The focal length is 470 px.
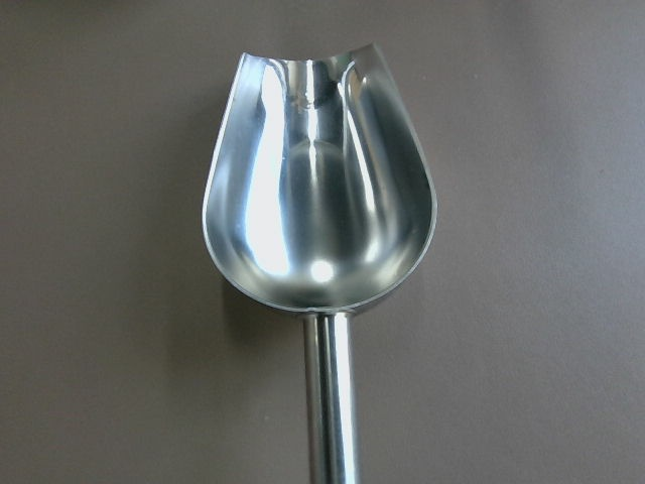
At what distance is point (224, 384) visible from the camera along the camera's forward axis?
214 millimetres

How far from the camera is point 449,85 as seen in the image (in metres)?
0.245

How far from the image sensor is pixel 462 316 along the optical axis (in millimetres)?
216

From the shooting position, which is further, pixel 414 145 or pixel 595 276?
pixel 595 276

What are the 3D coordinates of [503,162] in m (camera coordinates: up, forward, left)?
(0.039, 0.233, -0.090)

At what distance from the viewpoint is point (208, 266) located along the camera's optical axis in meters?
0.227

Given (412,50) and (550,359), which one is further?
(412,50)

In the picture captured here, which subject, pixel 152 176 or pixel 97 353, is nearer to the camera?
pixel 97 353

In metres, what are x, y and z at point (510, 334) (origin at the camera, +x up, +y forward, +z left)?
(-0.043, 0.214, -0.086)

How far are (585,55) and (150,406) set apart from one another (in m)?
0.279

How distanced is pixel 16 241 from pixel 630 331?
298 mm

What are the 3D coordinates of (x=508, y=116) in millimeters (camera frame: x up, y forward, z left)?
(64, 239, -95)

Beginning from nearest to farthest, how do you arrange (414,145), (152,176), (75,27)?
(414,145) → (152,176) → (75,27)

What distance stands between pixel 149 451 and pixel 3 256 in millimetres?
122

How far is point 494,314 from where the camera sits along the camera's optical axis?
21.6 centimetres

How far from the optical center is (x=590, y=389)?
20.6cm

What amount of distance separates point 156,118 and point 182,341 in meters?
0.118

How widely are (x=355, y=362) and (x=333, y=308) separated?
0.166 feet

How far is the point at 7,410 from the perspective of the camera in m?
0.215

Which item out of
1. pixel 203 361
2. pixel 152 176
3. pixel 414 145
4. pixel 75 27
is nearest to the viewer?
pixel 414 145

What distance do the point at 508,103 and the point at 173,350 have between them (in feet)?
0.680

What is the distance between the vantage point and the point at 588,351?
0.210 m

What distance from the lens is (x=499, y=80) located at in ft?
0.801
